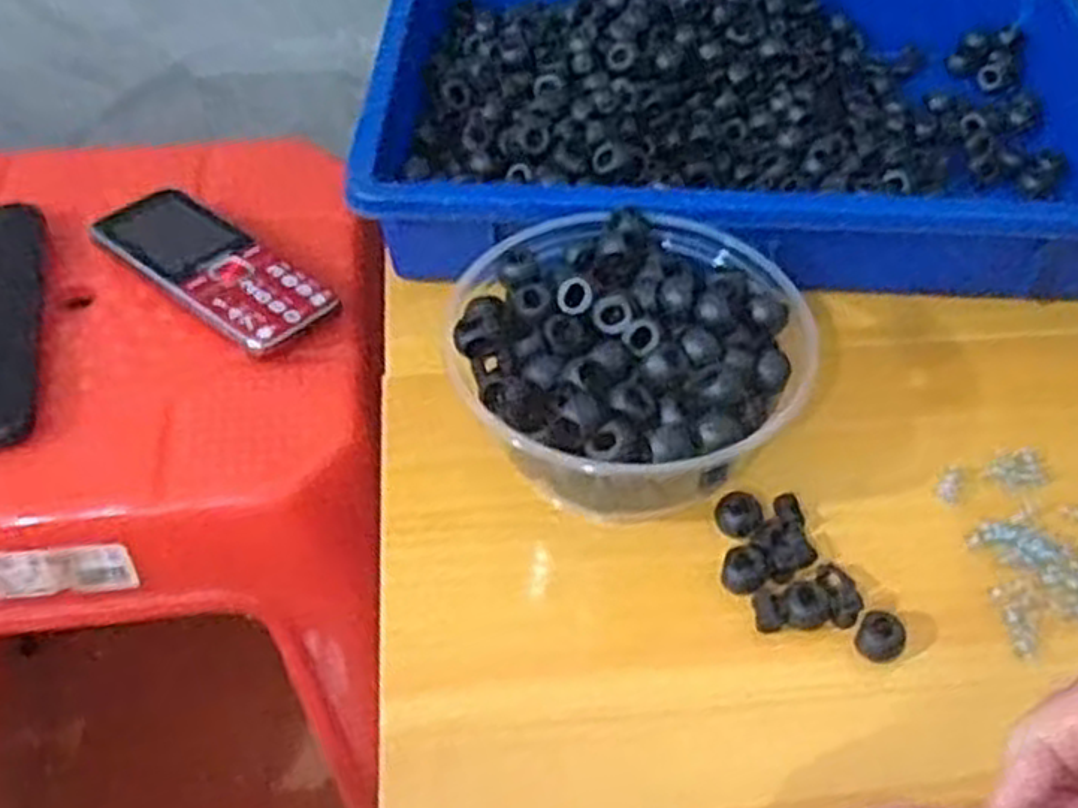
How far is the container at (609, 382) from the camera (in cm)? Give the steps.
Edges: (444, 358), (821, 358)
Physical size ≈ 14.5 cm
Apparent size = 821 − 444 = 377 px
Focal length ≈ 1080 px
Distance from the camera = focal length × physical size / apparent size = 1080 × 14.5 / 377 = 41.5 cm
